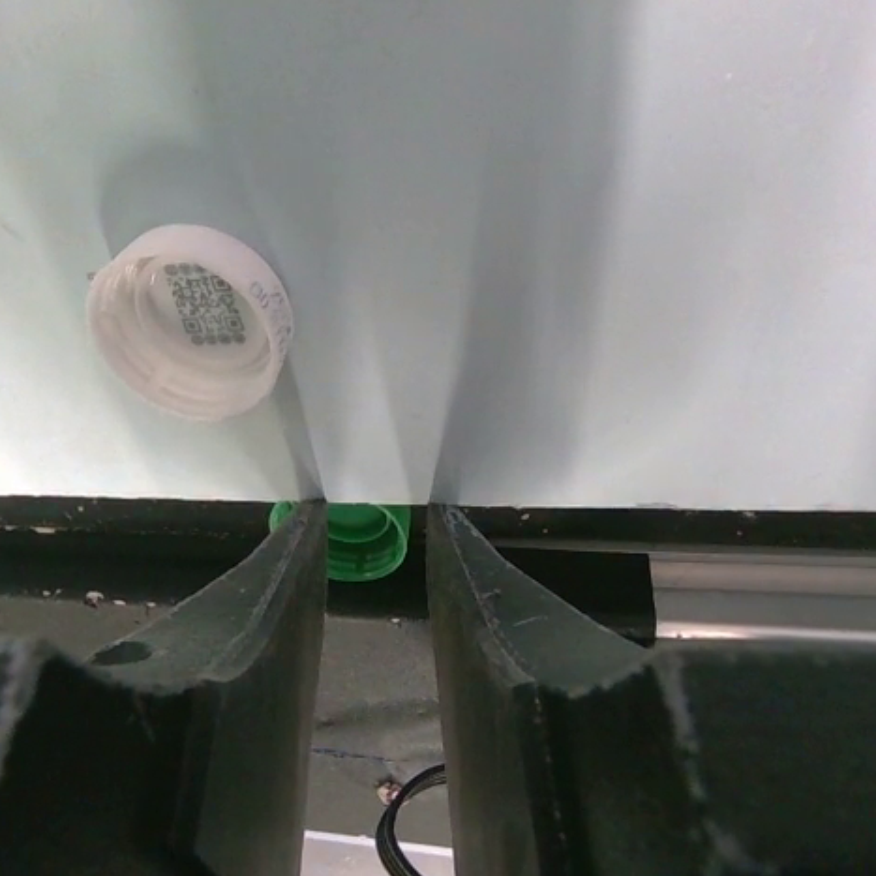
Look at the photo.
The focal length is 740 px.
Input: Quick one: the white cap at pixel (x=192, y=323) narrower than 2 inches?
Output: Yes
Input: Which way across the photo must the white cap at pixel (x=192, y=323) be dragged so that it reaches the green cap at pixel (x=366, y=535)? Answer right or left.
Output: Right
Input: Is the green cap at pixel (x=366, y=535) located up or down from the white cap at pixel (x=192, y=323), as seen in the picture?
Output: Down
